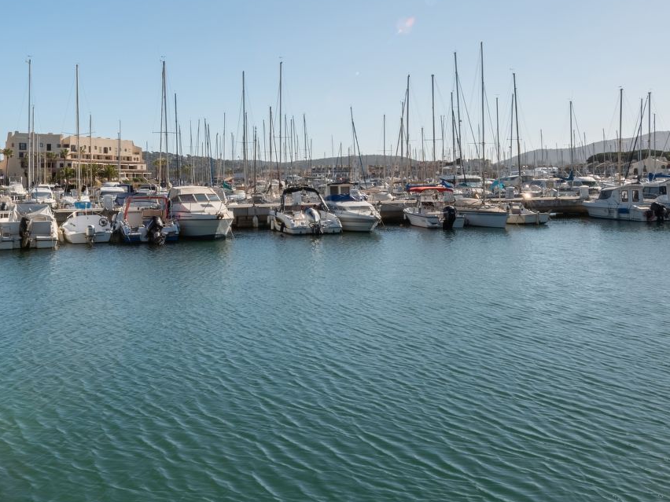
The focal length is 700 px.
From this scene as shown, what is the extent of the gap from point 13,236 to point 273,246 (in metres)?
15.6

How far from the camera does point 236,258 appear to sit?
39.1m

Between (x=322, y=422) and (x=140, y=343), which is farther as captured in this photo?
(x=140, y=343)

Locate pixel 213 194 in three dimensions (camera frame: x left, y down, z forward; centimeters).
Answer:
(888, -412, 4919)

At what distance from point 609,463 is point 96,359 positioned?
11693 millimetres

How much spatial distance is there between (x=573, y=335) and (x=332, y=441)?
10.9 m

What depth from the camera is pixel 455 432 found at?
1309cm

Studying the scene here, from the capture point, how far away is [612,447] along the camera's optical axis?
41.4 feet

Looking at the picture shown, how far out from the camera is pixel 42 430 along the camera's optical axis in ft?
41.3

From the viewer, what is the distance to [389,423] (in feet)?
44.3

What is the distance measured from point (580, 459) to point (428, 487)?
2.76 m

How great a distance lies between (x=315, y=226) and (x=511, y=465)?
3838 centimetres

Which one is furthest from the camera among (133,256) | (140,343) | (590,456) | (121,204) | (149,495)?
(121,204)

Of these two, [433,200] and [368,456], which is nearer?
[368,456]

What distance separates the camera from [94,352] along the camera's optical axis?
18.2m

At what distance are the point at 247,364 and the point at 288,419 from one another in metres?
4.10

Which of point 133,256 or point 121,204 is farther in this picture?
point 121,204

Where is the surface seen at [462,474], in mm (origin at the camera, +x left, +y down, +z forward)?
(-1826, 3304, 11388)

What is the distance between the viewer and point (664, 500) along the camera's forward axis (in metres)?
10.8

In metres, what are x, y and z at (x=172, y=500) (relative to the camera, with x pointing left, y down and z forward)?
(2.36, 3.48, 10.23)

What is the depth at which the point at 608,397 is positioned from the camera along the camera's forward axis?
50.2 feet

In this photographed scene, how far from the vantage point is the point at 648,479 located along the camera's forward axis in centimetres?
1139

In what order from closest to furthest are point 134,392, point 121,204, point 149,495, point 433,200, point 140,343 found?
point 149,495, point 134,392, point 140,343, point 121,204, point 433,200
